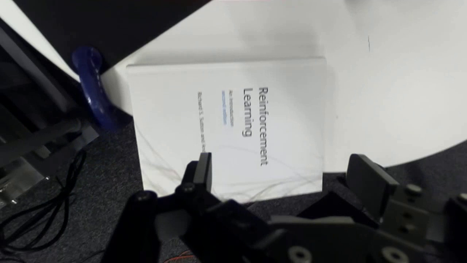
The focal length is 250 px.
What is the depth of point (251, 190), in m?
0.330
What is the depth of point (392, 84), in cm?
38.9
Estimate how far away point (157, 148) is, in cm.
29.2
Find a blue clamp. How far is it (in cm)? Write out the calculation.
Pixel: (93, 87)
Edge pixels: (78, 48), (118, 128)
Size in the image = sqrt((118 - 78)^2 + (128 - 48)^2) = 89 px
Real size: about 10.0 cm
Depth = focal length * real size / size in the image = 250 * 10.0 / 89 = 28.1 cm
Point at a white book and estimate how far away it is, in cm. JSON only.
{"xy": [230, 117], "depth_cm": 30.4}
